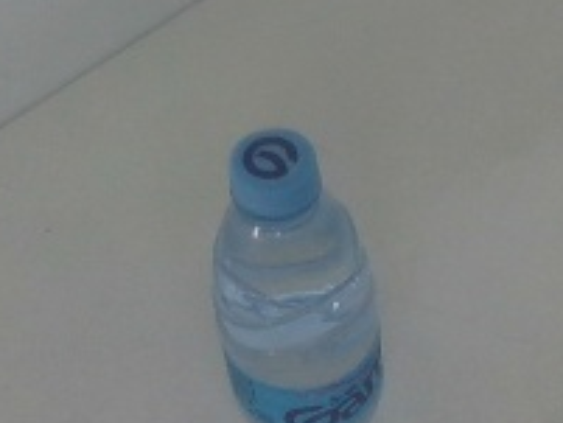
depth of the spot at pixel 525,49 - 70.1 centimetres
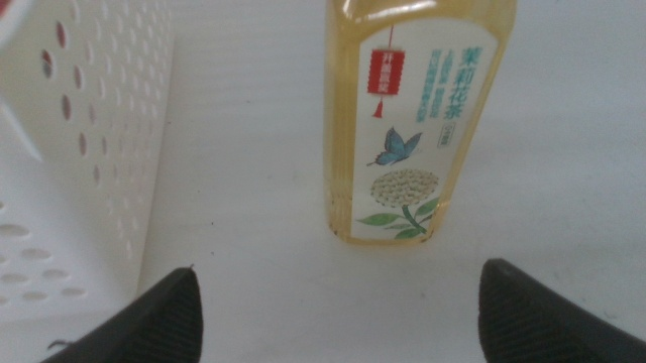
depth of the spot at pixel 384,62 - 14.4 centimetres
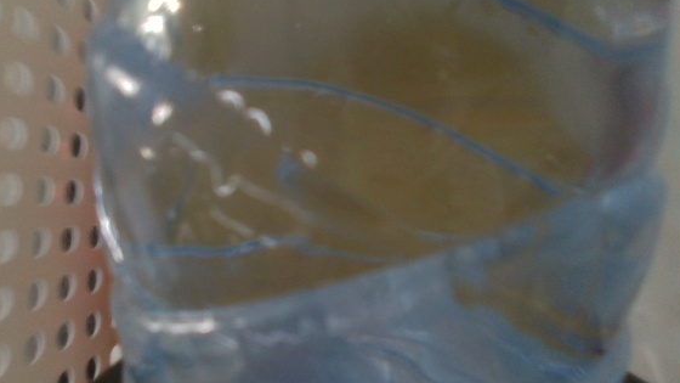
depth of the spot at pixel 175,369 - 9.0 centimetres
